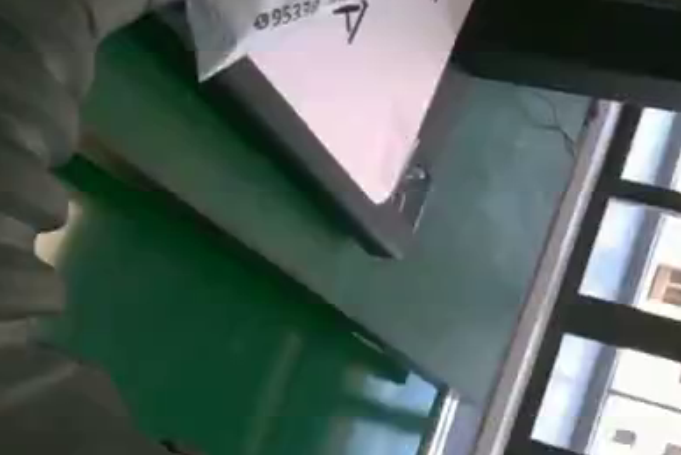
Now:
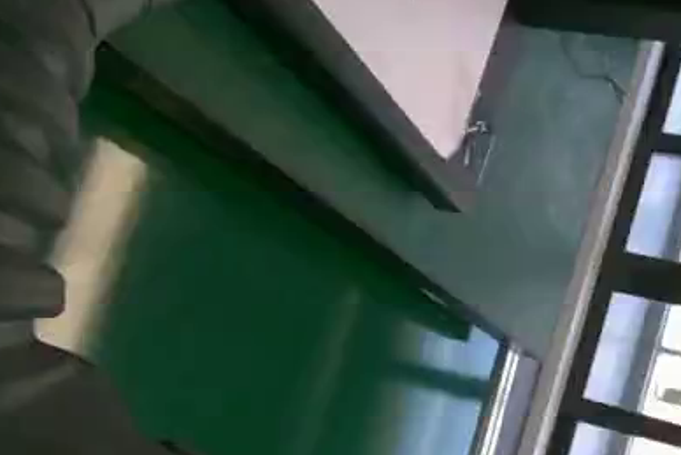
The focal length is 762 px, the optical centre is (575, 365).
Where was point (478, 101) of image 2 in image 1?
[416, 148]
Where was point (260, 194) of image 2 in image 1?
[180, 236]
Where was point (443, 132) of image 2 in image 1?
[376, 179]
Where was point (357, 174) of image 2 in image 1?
[286, 220]
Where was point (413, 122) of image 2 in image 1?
[348, 169]
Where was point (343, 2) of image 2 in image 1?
[274, 48]
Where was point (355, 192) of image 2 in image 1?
[284, 237]
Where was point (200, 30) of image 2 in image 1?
[115, 69]
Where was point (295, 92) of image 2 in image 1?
[221, 135]
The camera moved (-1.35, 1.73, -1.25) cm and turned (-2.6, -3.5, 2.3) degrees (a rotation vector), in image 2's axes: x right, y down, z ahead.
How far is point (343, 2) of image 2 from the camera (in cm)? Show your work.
Match in image 1: (274, 48)
Lens distortion: small
With the camera's turn undone = (274, 48) rotated by (2.6, 3.5, -2.3) degrees = (308, 26)
Parallax in x = 308 - 343 = -35 px
Pixels from centre = 308 - 575 = -267 px
Depth = (focal length × move right - pixels from centre × move ahead) / parallax = (762 × (-1.35) - (-267) × (-1.25)) / (-35) = (-1028.7 - 333.75) / (-35) = -1362.45 / (-35) = 38.9 cm
